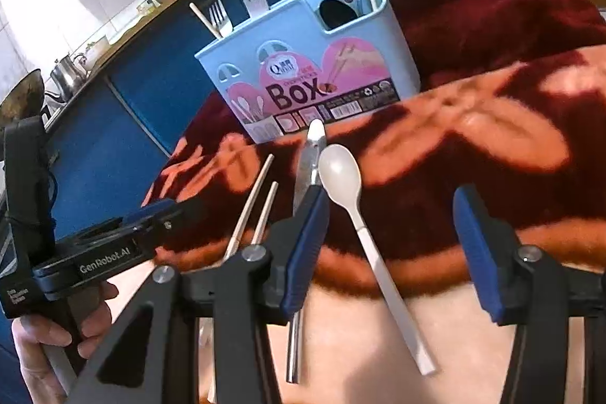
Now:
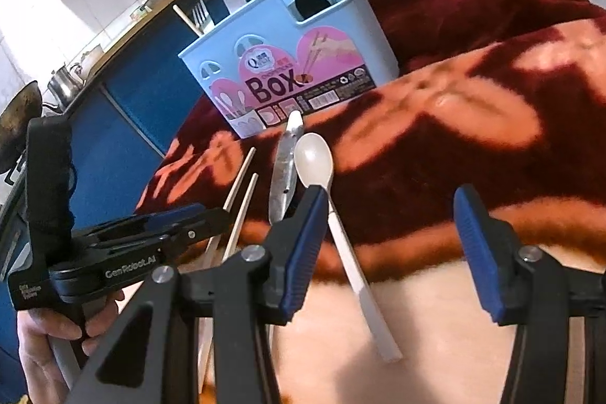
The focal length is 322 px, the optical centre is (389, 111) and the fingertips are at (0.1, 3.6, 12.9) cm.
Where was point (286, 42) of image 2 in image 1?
[311, 50]
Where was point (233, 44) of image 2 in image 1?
[255, 49]
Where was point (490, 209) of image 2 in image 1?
[520, 228]
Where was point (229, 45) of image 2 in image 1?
[251, 49]
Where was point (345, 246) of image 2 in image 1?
[378, 261]
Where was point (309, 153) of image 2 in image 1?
[334, 166]
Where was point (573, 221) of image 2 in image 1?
[598, 242]
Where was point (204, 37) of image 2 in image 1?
[224, 39]
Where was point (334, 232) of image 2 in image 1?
[366, 247]
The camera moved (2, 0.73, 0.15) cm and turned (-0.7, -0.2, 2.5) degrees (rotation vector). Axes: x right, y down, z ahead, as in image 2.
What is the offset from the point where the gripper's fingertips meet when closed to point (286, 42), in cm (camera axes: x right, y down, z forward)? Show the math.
In image 1: (311, 50)
Lens distortion: too large to triangulate
Depth by eye ≈ 24.5 cm
Right of the camera ≈ -8.3 cm
Down from the camera ≈ -5.5 cm
Offset = (right, down, depth) - fingertips = (-8.3, -5.5, 24.5) - (0.1, 3.6, 12.9) = (-8.4, -9.1, 11.6) cm
If I closed now, would that point be between the fingertips? no
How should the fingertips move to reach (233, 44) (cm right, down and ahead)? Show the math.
In image 1: (255, 49)
Lens distortion: too large to triangulate
Depth by eye ≈ 24.9 cm
Right of the camera ≈ -13.4 cm
Down from the camera ≈ -5.7 cm
Offset = (right, down, depth) - fingertips = (-13.4, -5.7, 24.9) - (0.1, 3.6, 12.9) = (-13.5, -9.3, 12.0) cm
If I closed now, would that point be between the fingertips? no
